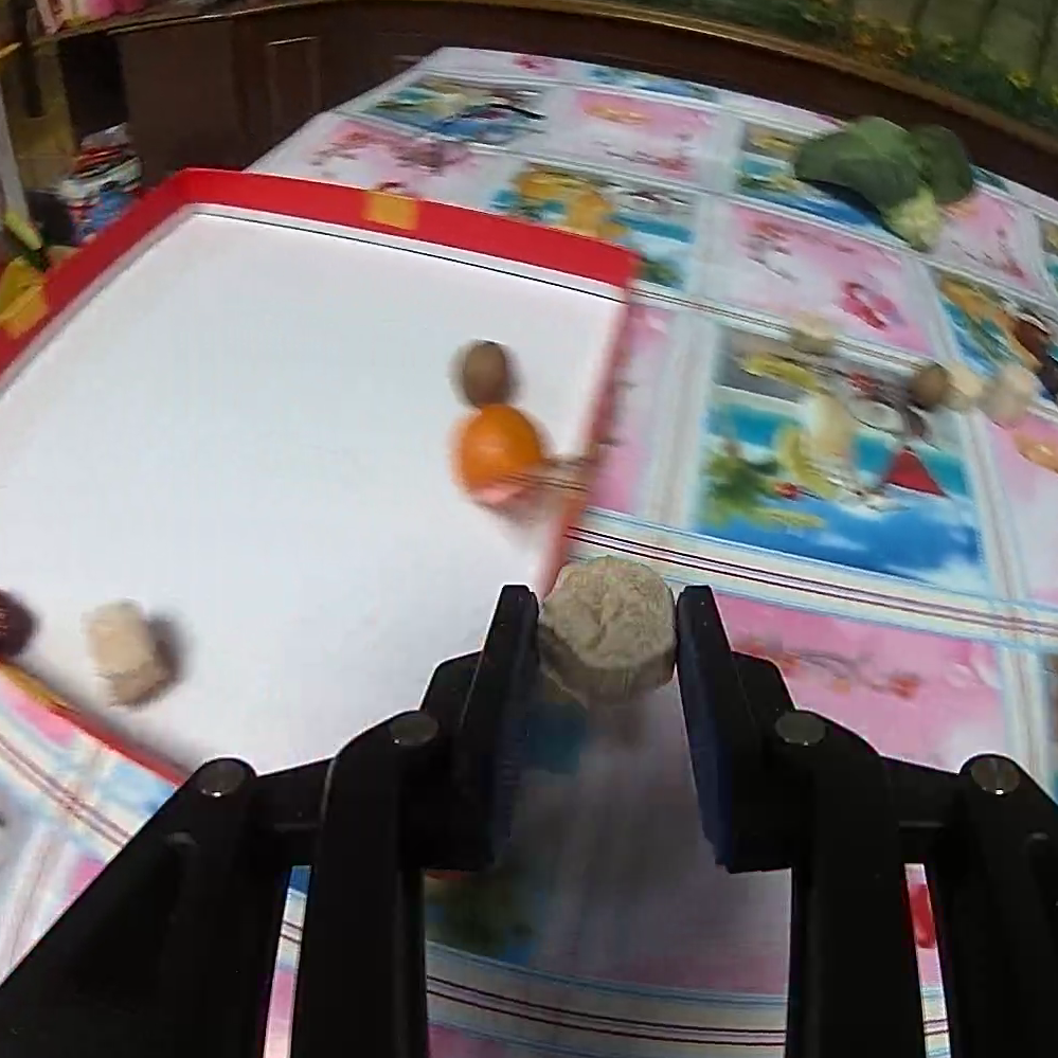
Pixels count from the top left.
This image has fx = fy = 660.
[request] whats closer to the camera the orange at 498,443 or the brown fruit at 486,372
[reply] The nearer one is the orange.
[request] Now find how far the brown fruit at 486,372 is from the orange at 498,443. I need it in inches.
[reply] roughly 1.7 in
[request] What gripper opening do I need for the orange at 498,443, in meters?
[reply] About 0.028 m.
